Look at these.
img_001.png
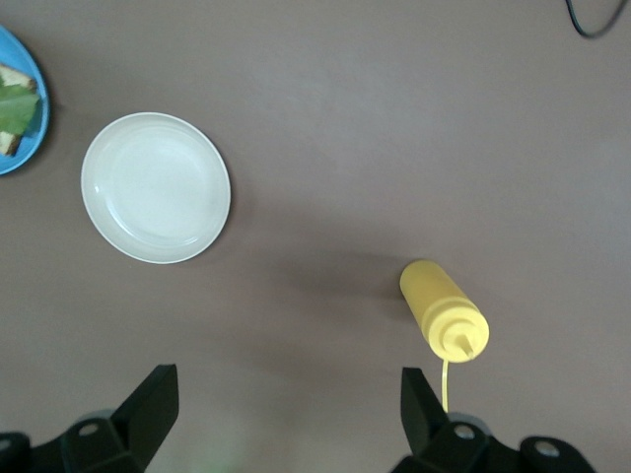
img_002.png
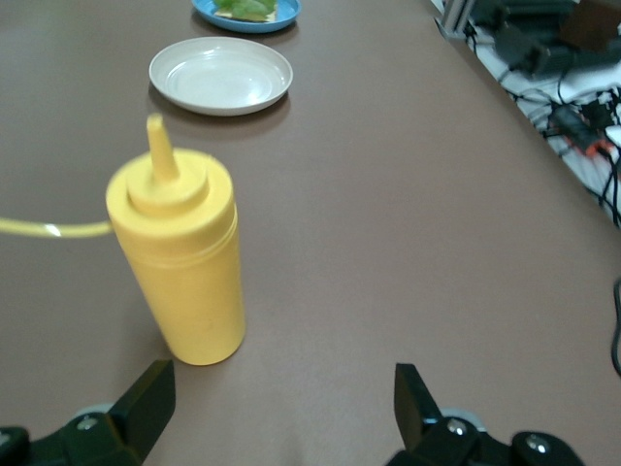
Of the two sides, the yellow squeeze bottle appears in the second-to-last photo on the right.
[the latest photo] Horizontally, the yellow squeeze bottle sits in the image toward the left.
